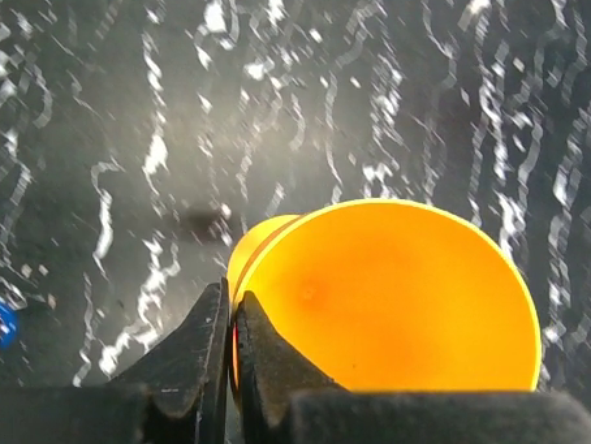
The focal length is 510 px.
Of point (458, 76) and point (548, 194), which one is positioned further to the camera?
point (548, 194)

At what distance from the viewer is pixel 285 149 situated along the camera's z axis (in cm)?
40.6

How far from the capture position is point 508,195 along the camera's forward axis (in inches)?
18.90

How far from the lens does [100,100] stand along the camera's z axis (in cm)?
35.6

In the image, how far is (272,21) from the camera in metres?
0.391

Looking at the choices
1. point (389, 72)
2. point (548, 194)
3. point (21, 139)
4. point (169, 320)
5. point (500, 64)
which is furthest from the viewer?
point (548, 194)

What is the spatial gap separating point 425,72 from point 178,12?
206 mm

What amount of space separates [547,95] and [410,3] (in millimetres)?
156

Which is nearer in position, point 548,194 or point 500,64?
point 500,64

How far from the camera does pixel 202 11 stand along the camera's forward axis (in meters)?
0.373

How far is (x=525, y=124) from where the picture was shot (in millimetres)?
477

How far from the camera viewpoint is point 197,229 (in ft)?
1.280

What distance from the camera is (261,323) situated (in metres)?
0.114

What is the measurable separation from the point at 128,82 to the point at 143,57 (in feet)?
0.070

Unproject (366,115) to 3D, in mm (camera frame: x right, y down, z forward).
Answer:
(57, -87, 426)

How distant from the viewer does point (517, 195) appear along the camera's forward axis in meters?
0.483

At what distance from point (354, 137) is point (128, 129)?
0.590 ft

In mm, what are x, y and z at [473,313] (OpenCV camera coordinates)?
(54, 28, 163)

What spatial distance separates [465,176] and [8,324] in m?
0.389

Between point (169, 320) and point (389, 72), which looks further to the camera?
point (389, 72)

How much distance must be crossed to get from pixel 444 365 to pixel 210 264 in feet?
0.834

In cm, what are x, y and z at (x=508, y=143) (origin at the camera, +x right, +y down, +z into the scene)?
(18.7, -6.9, 47.4)

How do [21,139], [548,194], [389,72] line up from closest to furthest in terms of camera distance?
1. [21,139]
2. [389,72]
3. [548,194]
